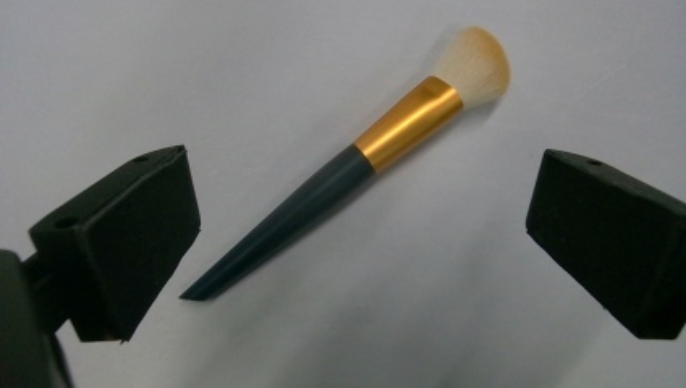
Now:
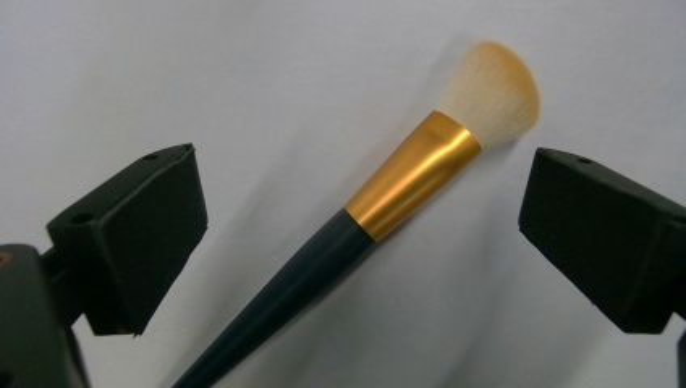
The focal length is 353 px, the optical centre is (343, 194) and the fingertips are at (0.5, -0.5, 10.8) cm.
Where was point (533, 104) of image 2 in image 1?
[503, 70]
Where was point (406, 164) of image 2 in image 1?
[405, 111]
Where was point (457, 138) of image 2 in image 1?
[445, 94]
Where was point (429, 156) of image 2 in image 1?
[424, 106]
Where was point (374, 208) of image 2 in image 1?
[378, 143]
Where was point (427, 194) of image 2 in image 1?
[422, 135]
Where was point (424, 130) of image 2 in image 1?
[421, 88]
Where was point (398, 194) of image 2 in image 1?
[398, 133]
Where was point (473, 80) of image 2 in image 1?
[460, 52]
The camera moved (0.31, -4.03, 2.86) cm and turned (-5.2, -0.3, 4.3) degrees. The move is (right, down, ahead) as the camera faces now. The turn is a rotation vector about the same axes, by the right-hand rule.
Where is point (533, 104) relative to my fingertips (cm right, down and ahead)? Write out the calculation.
Same point in image 1: (503, 70)
Lens distortion: small
Without the rotation = (503, 70) rotated by (5.2, 0.3, -4.3) degrees = (500, 20)
Disparity in y = 20 - 104 = -84 px
Pixels from centre = 20 - 194 = -174 px
Depth = (focal length * move down - pixels from centre * move ahead) / disparity = (353 * (-4.03) - (-174) * 2.86) / (-84) = (-1422.59 - (-497.64)) / (-84) = -924.95 / (-84) = 11.0 cm
Right of the camera = (x - centre x) * depth / focal length = (533 - 343) * 11.0 / 353 = 5.9 cm
Down from the camera = (y - centre y) * depth / focal length = (104 - 194) * 11.0 / 353 = -2.8 cm
From the fingertips = (right, down, depth) - fingertips = (5.9, -2.8, 11.0) - (0.5, -0.5, 10.8) = (5.4, -2.3, 0.2) cm
Is that point where the fingertips would close? no
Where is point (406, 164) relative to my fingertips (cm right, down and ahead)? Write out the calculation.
Same point in image 1: (405, 111)
Lens distortion: small
Without the rotation = (405, 111) rotated by (5.2, 0.3, -4.3) degrees = (401, 72)
Disparity in y = 72 - 164 = -92 px
Pixels from centre = 72 - 194 = -122 px
Depth = (focal length * move down - pixels from centre * move ahead) / disparity = (353 * (-4.03) - (-122) * 2.86) / (-92) = (-1422.59 - (-348.92)) / (-92) = -1073.67 / (-92) = 11.7 cm
Right of the camera = (x - centre x) * depth / focal length = (406 - 343) * 11.7 / 353 = 2.1 cm
Down from the camera = (y - centre y) * depth / focal length = (164 - 194) * 11.7 / 353 = -1.0 cm
From the fingertips = (right, down, depth) - fingertips = (2.1, -1.0, 11.7) - (0.5, -0.5, 10.8) = (1.6, -0.5, 0.9) cm
Is that point where the fingertips would close? maybe
